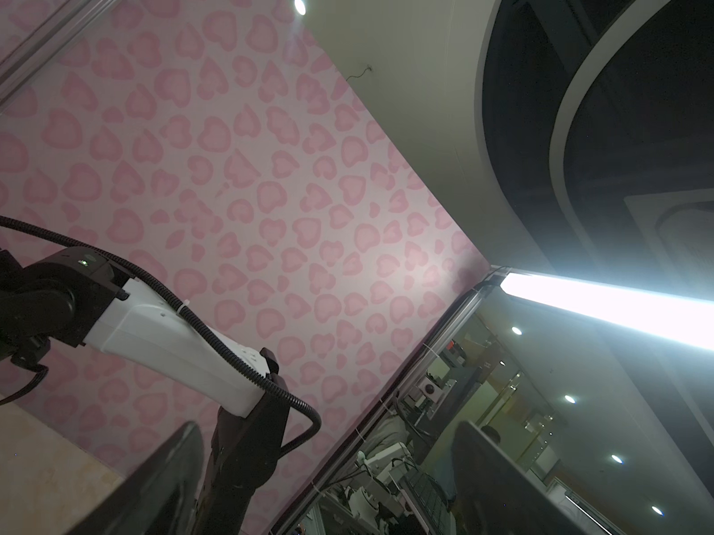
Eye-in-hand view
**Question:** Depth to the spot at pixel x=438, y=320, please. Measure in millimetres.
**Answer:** 863 mm

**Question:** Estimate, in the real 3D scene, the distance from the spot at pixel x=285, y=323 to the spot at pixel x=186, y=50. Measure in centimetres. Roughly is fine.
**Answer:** 60 cm

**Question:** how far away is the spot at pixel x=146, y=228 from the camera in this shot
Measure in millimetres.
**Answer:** 602 mm

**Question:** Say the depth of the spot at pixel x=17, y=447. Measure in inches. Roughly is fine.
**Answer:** 18 in

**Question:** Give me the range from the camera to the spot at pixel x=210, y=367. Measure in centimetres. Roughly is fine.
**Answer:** 30 cm

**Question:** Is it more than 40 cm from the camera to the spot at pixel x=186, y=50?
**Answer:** Yes

